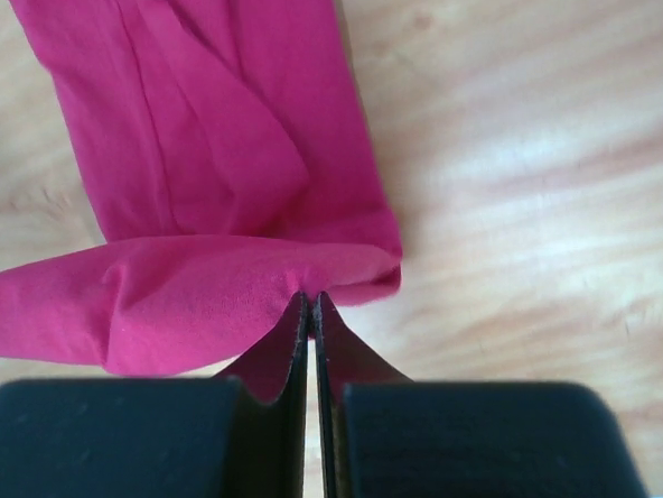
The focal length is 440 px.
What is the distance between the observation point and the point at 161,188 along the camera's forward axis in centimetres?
31.2

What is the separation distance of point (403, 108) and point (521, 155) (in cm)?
7.8

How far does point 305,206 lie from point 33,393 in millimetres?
269

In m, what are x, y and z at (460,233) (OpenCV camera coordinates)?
(0.086, -0.010, 0.293)

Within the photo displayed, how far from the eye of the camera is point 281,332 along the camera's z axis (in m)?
0.108

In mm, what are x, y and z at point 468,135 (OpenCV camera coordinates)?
(86, -71, 273)

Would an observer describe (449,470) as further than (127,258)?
No

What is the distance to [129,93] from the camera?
0.971ft

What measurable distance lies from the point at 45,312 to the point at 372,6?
0.242m

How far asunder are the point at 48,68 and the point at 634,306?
434 mm

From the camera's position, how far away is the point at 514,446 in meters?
0.031

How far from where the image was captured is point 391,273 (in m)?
0.289

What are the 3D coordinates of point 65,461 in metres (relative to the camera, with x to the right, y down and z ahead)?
(-0.019, 0.015, 0.029)

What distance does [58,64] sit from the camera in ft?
0.981

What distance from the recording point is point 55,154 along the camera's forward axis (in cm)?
34.3

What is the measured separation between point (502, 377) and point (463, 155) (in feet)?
0.537

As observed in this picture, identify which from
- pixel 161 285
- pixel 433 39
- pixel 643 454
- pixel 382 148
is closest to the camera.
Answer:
pixel 161 285

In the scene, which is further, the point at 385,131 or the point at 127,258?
the point at 385,131

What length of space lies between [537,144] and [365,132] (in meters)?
0.105

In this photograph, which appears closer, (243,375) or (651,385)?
(243,375)

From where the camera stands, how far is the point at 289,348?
0.319 feet

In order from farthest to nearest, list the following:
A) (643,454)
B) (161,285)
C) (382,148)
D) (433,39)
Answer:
(643,454) → (382,148) → (433,39) → (161,285)

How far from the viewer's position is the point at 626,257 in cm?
27.6
